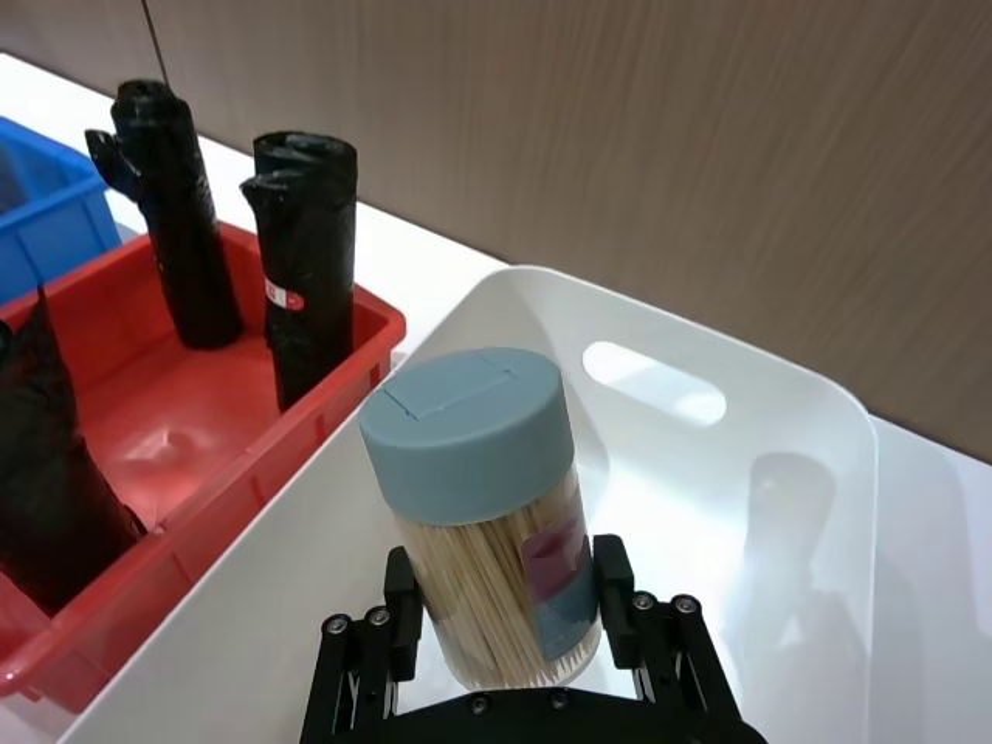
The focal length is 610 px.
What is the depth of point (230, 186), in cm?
54.8
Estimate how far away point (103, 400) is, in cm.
36.9
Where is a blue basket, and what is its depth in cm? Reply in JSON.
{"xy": [56, 223], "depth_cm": 39.9}
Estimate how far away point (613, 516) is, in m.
0.350
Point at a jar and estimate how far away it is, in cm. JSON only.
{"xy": [467, 433], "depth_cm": 11.8}
